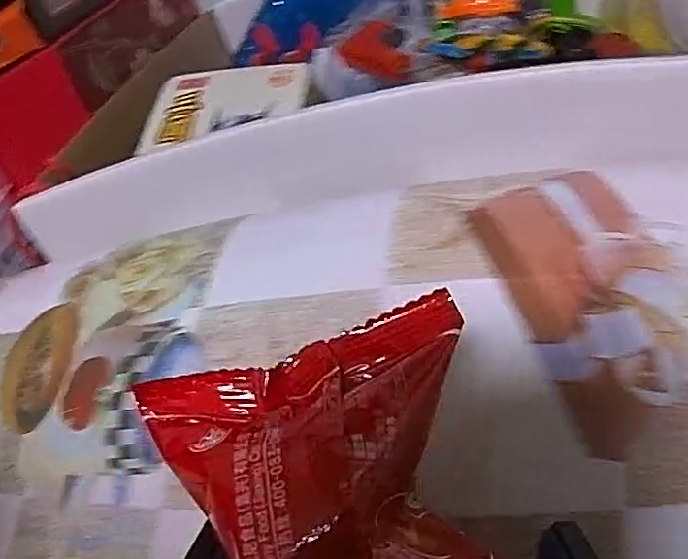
1. How far from the camera would you say the white ledge at pixel <473, 106> is?
(A) 8.1 inches (B) 4.8 inches
(A) 8.1 inches
2. Can you tell me whether the red snack bag at pixel <346, 513> or the point at <416, 165> is closer to the camera?
(A) the point at <416, 165> (B) the red snack bag at pixel <346, 513>
(B) the red snack bag at pixel <346, 513>
3. Which one is farther, camera-wise: the point at <222, 237> or the point at <122, 225>?
(A) the point at <122, 225> (B) the point at <222, 237>
(A) the point at <122, 225>
4. Calculate the distance from the point at <612, 94> to the white ledge at pixel <473, 106>.
(A) 0.9 inches (B) 2.0 inches (C) 1.3 inches (D) 3.0 inches
(B) 2.0 inches
5. Estimate how far from the lens the point at <612, 94> is.
(A) 7.5 inches (B) 35.5 inches (C) 3.5 inches (D) 16.4 inches
(A) 7.5 inches
